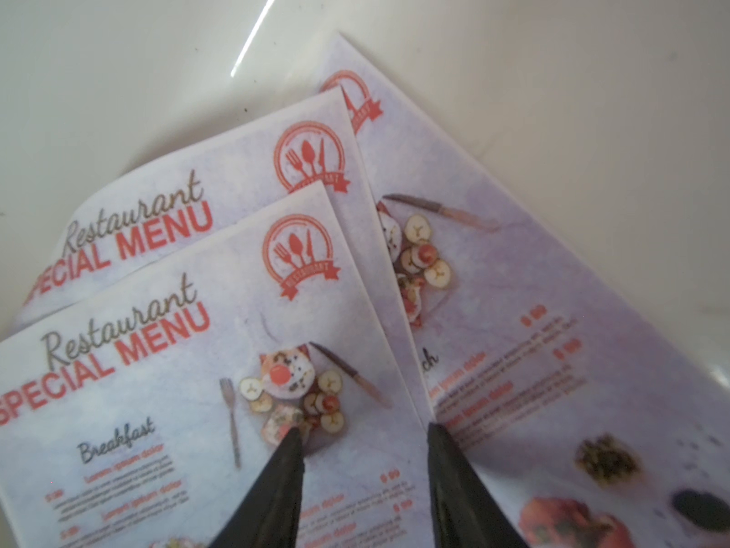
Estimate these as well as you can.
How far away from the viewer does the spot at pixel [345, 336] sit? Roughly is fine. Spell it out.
nine centimetres
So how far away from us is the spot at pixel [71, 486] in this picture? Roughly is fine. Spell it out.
ten centimetres
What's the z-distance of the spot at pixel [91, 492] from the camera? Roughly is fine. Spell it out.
ten centimetres
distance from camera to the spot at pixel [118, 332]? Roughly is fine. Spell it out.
ten centimetres
